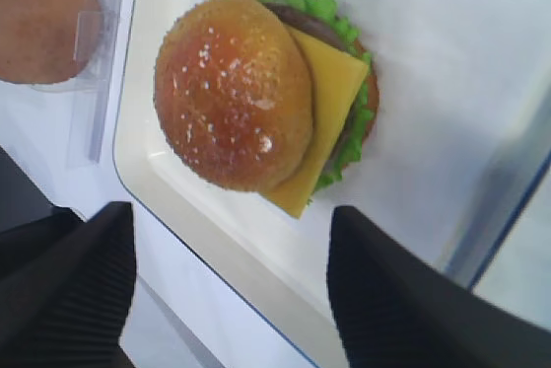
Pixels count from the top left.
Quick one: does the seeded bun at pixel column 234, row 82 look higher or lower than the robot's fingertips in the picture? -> higher
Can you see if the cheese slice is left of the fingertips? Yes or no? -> no
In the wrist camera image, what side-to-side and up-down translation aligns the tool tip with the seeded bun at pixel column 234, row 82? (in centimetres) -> 0.1 centimetres left and 1.3 centimetres up
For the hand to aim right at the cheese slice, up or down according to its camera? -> up
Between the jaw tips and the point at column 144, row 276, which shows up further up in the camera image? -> the jaw tips
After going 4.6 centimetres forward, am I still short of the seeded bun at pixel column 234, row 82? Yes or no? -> yes
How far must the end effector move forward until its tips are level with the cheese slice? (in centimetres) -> 8.6 centimetres
